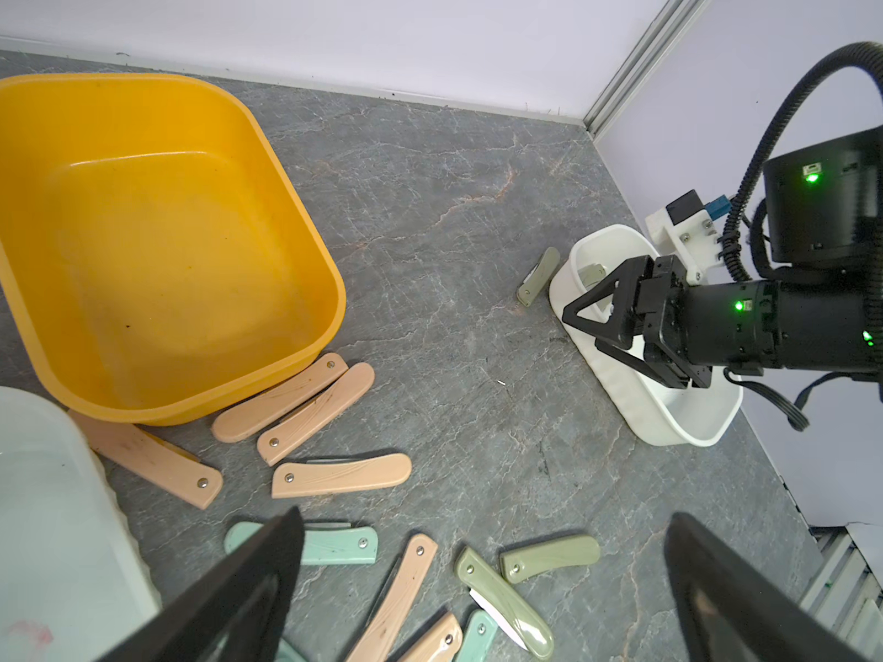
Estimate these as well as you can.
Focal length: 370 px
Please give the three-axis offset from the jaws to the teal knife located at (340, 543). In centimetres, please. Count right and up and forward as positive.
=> (-9.2, -15.7, 10.6)
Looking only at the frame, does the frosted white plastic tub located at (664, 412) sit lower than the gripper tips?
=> no
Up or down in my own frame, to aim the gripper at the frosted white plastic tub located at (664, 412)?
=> down
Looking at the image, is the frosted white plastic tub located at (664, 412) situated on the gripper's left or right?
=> right
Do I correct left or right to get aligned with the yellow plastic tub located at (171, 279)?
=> left
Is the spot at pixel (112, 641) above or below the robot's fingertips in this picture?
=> below
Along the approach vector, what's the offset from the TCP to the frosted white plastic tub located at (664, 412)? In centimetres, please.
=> 23.0
